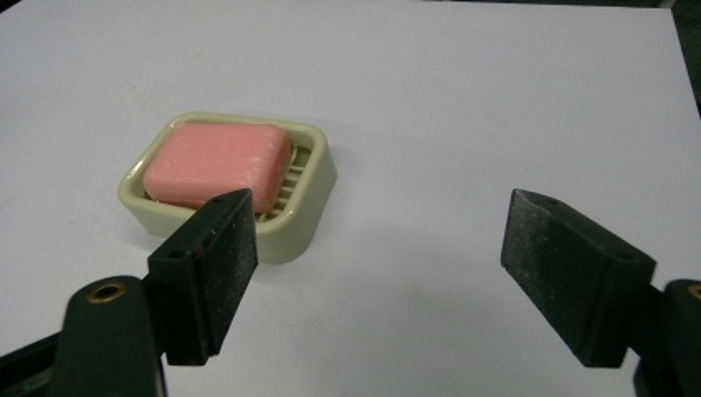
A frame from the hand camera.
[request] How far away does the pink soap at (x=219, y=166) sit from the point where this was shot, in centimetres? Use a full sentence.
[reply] The pink soap at (x=219, y=166) has a depth from the camera of 20.3 centimeters.
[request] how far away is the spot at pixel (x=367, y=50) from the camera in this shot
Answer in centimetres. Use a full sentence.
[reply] In this image, the depth of the spot at pixel (x=367, y=50) is roughly 32.8 centimeters.
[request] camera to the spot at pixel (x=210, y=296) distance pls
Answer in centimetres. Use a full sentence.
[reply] Along the camera's viewing axis, the spot at pixel (x=210, y=296) is 7.3 centimeters out.
